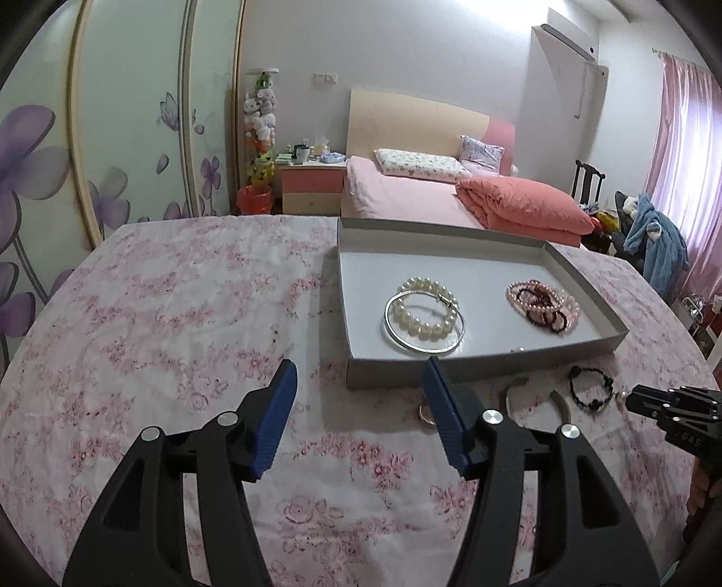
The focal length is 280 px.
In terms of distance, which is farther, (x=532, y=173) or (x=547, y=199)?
(x=532, y=173)

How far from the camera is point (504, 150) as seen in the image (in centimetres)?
201.6

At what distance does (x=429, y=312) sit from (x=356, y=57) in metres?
2.23

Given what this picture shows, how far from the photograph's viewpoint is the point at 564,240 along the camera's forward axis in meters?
1.20

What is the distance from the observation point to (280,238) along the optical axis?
1.127 ft

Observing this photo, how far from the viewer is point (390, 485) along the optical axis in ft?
0.44

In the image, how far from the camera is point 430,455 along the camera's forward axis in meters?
0.15

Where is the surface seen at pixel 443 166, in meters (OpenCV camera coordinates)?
(0.594, -0.904, 1.776)

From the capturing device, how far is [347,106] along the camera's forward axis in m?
1.80

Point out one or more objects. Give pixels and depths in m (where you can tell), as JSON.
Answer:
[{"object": "small ring", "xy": [424, 413]}, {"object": "metal bangle", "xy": [534, 393]}, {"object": "silver hoop", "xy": [455, 339]}, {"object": "pink floral cloth", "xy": [159, 315], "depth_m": 0.213}, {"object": "pink bed", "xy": [432, 199], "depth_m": 1.458}, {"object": "black bead bracelet", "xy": [590, 393]}]

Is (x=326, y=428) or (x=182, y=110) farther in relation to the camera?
(x=182, y=110)

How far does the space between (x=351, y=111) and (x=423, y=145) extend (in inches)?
25.14

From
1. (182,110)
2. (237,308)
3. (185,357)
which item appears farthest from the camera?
(182,110)

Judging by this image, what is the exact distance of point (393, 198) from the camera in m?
1.38

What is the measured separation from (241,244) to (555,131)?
3.13 metres

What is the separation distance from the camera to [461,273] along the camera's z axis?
1.036 ft

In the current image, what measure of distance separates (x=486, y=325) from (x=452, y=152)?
2.24 m

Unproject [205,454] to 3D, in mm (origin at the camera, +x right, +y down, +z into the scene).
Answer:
(-41, 43, 56)
